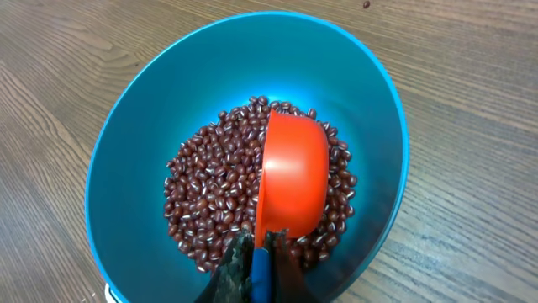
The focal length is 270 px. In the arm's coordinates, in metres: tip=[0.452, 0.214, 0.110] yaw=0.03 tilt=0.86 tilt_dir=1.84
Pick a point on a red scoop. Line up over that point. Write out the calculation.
Red scoop: pixel (293, 172)
Going straight down, the gripper lands at: (297, 256)
Offset right in the image ≈ 0.010 m
Offset up in the image ≈ 0.031 m
Image right, in the arm's axes = (cos(yaw), sin(yaw)) = (cos(0.03), sin(0.03)) = (1.000, 0.030)
Image up, in the arm's axes = (-sin(yaw), cos(yaw)) = (-0.030, 1.000)
Move = offset right × image right + offset up × image up = 0.010 × (1.000, 0.030) + 0.031 × (-0.030, 1.000) = (0.009, 0.031) m
Target = tip + move = (0.452, 0.214) + (0.009, 0.031) = (0.461, 0.245) m
Distance to move = √(0.009² + 0.031²) = 0.032 m
Lined up to begin with (within 0.02 m)? 0.032 ≥ 0.02, so no
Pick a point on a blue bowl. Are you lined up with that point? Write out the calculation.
Blue bowl: pixel (169, 101)
Going straight down, the gripper lands at: (297, 256)
Offset right in the image ≈ -0.083 m
Offset up in the image ≈ 0.102 m
Image right, in the arm's axes = (cos(yaw), sin(yaw)) = (cos(0.03), sin(0.03)) = (1.000, 0.030)
Image up, in the arm's axes = (-sin(yaw), cos(yaw)) = (-0.030, 1.000)
Move = offset right × image right + offset up × image up = -0.083 × (1.000, 0.030) + 0.102 × (-0.030, 1.000) = (-0.086, 0.100) m
Target = tip + move = (0.452, 0.214) + (-0.086, 0.100) = (0.366, 0.314) m
Distance to move = √((-0.086)² + 0.100²) = 0.132 m
Lined up (within 0.02 m)? 0.132 ≥ 0.02, so no
